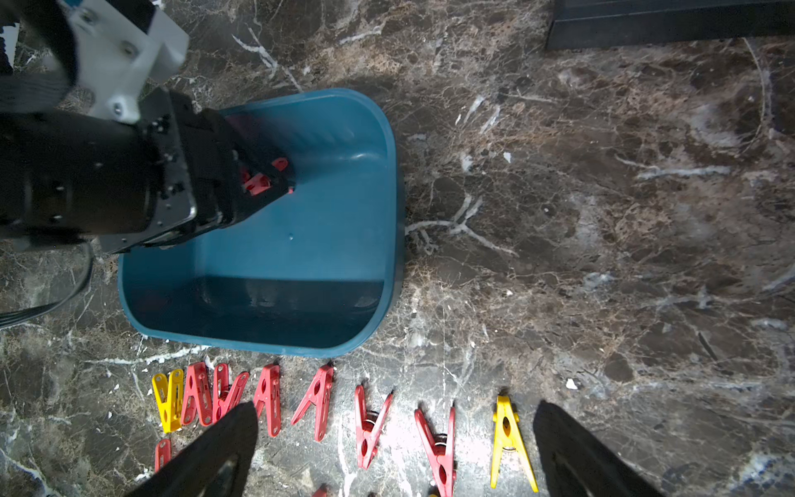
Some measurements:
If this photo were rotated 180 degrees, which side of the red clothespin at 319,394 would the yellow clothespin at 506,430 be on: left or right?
Left.
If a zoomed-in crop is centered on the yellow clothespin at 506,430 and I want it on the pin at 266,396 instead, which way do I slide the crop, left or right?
Left.
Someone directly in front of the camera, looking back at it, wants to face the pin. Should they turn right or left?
Right.
